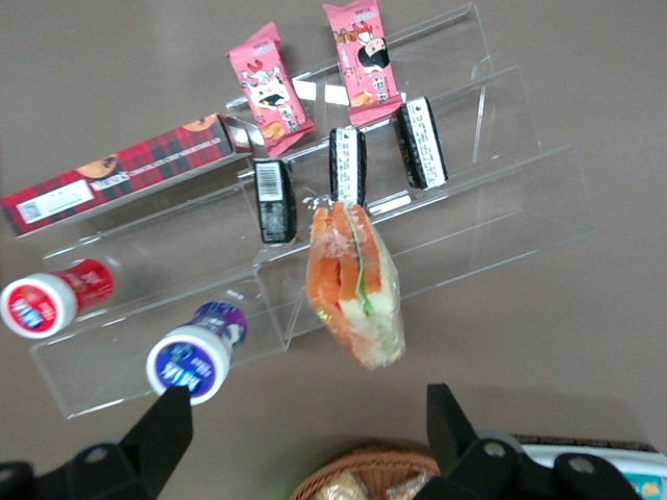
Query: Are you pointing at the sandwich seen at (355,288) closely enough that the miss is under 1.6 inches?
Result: Yes.
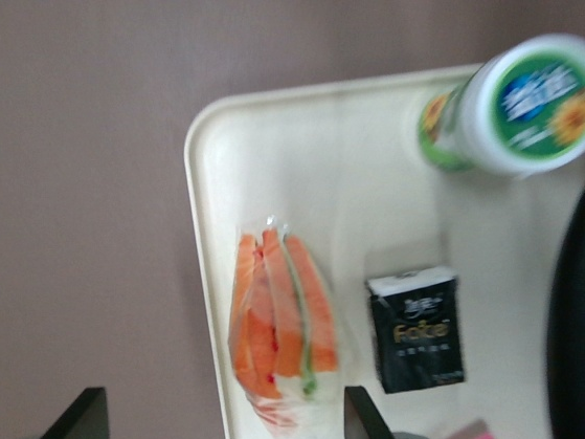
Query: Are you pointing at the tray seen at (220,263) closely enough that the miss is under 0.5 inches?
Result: No.
